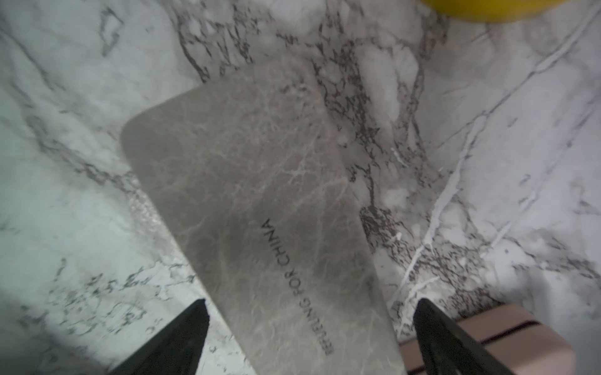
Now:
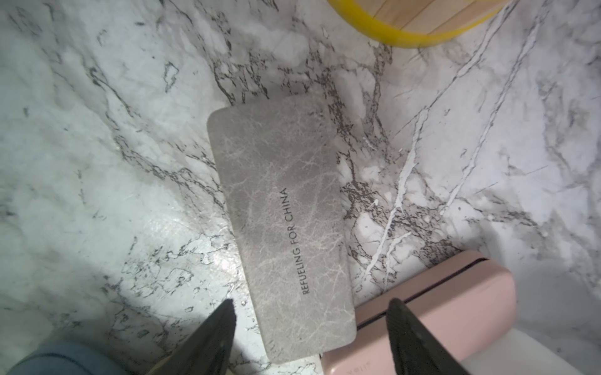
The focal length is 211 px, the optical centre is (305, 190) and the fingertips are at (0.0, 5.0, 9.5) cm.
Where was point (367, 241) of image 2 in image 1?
[381, 283]
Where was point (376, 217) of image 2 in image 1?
[396, 255]
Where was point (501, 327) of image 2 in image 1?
out of view
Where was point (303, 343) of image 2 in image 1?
out of view
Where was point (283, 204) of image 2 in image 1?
[270, 242]
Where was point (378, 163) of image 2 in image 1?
[408, 185]
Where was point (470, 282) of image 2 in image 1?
[518, 357]
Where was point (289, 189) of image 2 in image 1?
[275, 219]
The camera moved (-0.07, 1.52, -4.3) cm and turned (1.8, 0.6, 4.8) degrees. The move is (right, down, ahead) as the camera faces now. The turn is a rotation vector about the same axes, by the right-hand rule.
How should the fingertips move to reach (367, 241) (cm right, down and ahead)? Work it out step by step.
Same point in image 1: (381, 283)
Lens distortion: small
Without the rotation = (381, 283) rotated by (-1.8, -0.6, -4.8) degrees = (387, 284)
Parallax in y = 284 - 241 = 43 px
Pixels from centre = 284 - 190 = 94 px
Depth = (focal length * move down - pixels from centre * move ahead) / parallax = (211 * 1.52 - 94 * (-4.3)) / 43 = (320.72 - (-404.2)) / 43 = 724.92 / 43 = 16.9 cm
Right of the camera ≈ 4.9 cm
Down from the camera ≈ 3.8 cm
Offset = (right, down, depth) - fingertips = (4.9, 3.8, 16.9) - (0.0, 5.0, 9.5) = (4.9, -1.2, 7.4) cm
Between the fingers? no
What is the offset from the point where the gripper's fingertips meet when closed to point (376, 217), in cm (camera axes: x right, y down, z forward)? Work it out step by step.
Same point in image 1: (396, 255)
Lens distortion: small
Without the rotation = (396, 255) rotated by (-1.8, -0.6, -4.8) degrees = (400, 254)
Parallax in y = 254 - 217 = 37 px
Pixels from centre = 254 - 190 = 64 px
Depth = (focal length * move down - pixels from centre * move ahead) / parallax = (211 * 1.52 - 64 * (-4.3)) / 37 = (320.72 - (-275.2)) / 37 = 595.92 / 37 = 16.1 cm
Right of the camera ≈ 5.4 cm
Down from the camera ≈ 1.9 cm
Offset = (right, down, depth) - fingertips = (5.4, 1.9, 16.1) - (0.0, 5.0, 9.5) = (5.4, -3.1, 6.6) cm
Between the fingers? no
